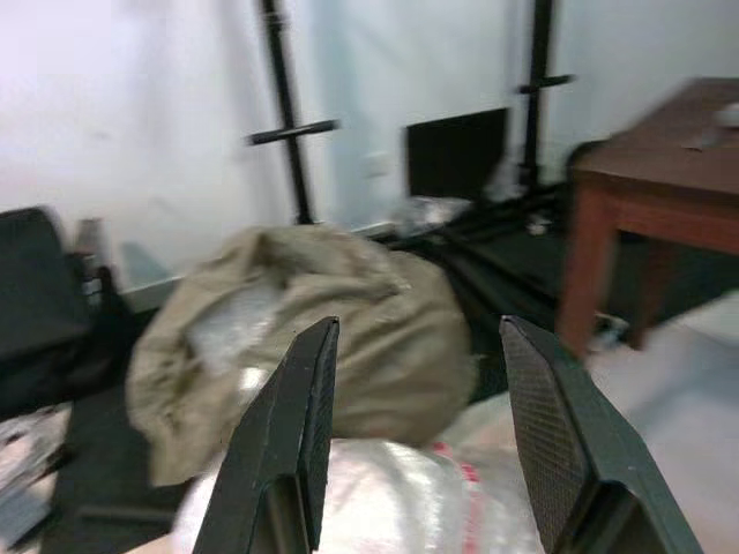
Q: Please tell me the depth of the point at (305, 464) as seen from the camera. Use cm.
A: The camera is 7 centimetres from the point at (305, 464).
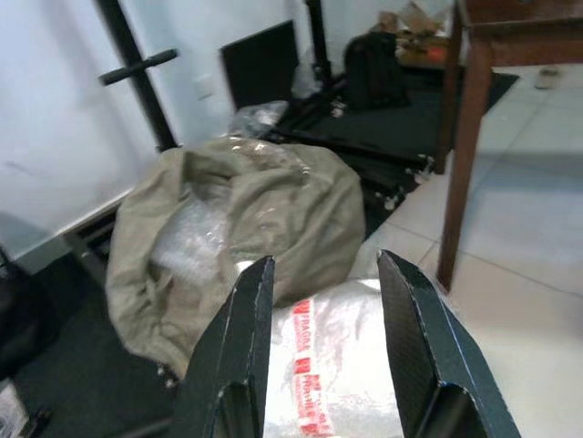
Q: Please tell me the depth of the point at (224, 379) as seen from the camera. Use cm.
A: The camera is 7 centimetres from the point at (224, 379).
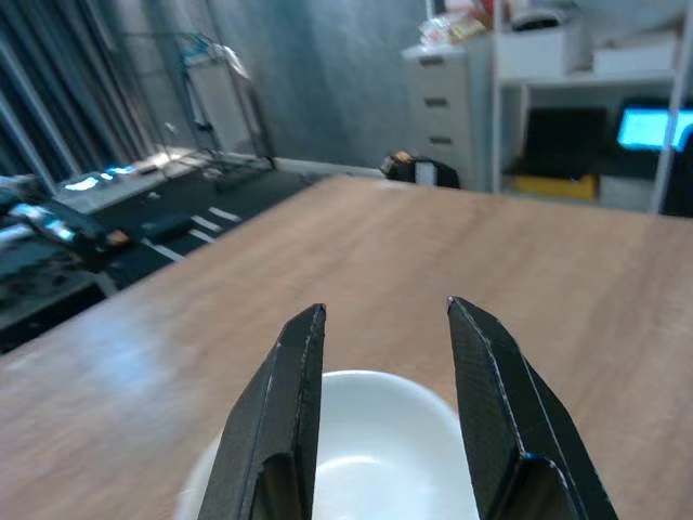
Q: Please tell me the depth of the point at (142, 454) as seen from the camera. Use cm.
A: The camera is 33 centimetres from the point at (142, 454).
